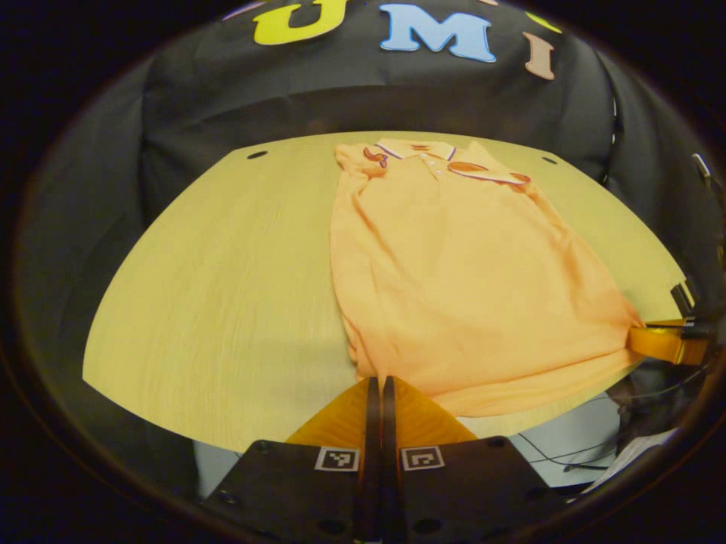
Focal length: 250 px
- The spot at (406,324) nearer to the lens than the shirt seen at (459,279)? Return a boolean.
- true
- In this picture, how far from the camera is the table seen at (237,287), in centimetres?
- 22.6 centimetres
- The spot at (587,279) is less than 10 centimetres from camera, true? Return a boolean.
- false
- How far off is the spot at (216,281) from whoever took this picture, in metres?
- 0.233 metres
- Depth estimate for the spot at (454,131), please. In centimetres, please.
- 63.9 centimetres
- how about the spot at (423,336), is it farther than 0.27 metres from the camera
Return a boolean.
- false
